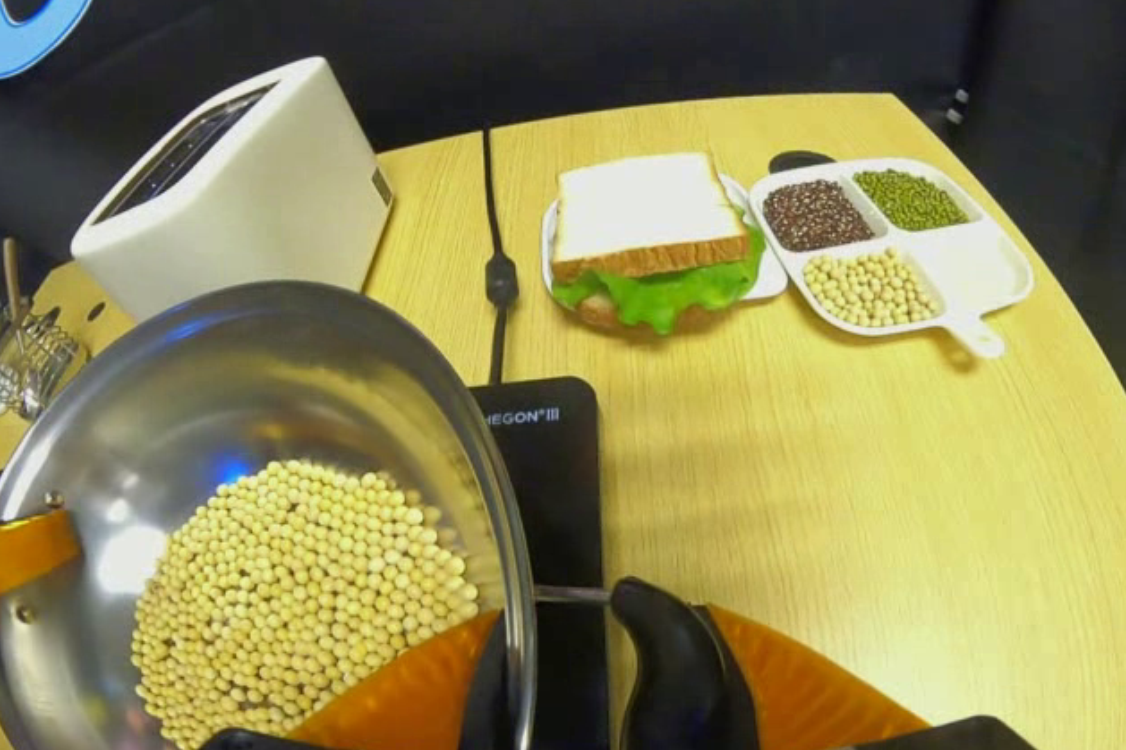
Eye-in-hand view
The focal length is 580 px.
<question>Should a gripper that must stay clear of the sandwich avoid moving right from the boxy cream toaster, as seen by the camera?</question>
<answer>Yes</answer>
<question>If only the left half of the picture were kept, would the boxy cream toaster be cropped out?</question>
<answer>No</answer>
